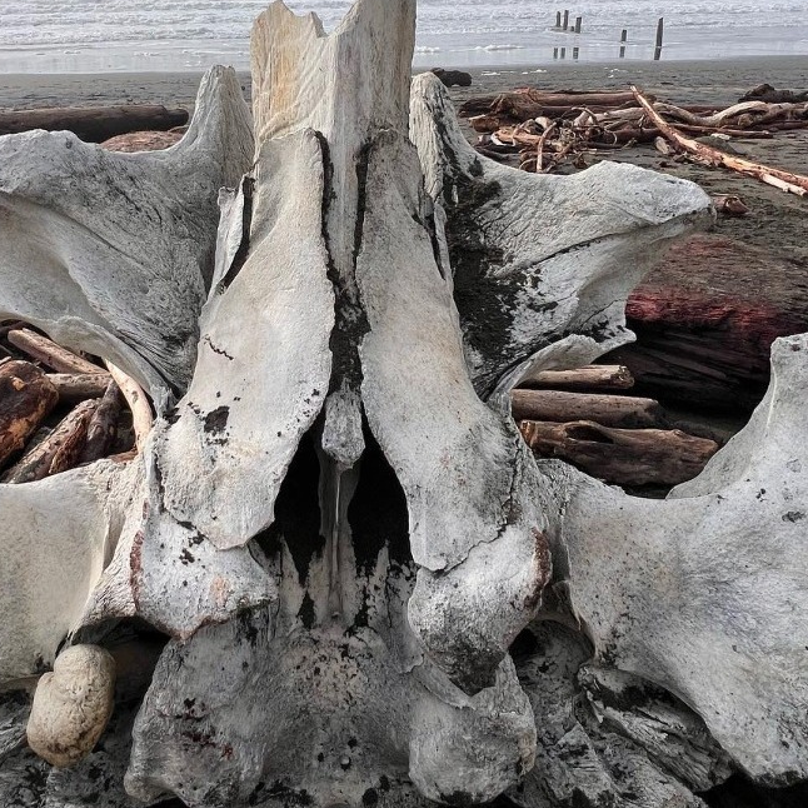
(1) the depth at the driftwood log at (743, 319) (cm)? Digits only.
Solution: 188.9
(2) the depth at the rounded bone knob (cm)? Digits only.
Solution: 84.0
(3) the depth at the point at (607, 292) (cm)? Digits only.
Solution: 115.7
